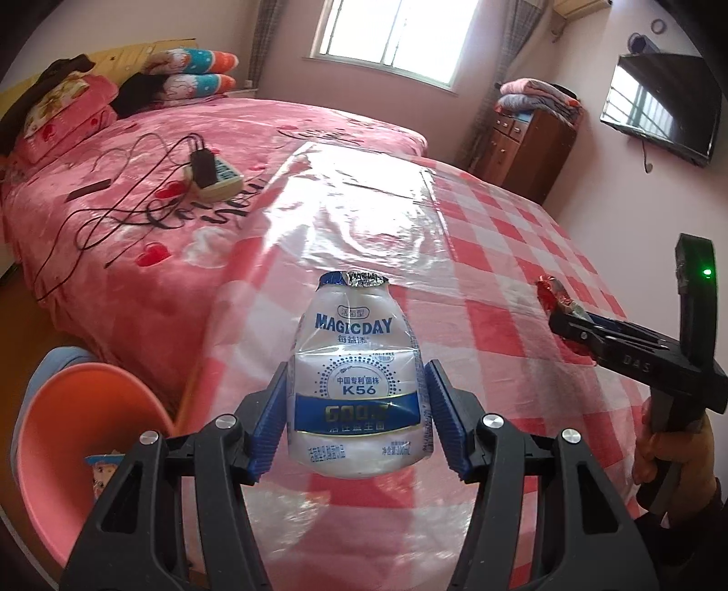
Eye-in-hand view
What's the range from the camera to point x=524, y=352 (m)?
Roughly 0.211 m from the viewpoint.
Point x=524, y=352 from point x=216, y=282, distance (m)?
It's about 0.336 m.
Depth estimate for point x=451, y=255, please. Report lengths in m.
0.291 m or so.
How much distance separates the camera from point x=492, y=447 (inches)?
Its depth is about 2.5 in.
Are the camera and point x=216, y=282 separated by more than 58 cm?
no
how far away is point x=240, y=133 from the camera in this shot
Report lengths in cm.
77.2 cm, roughly.
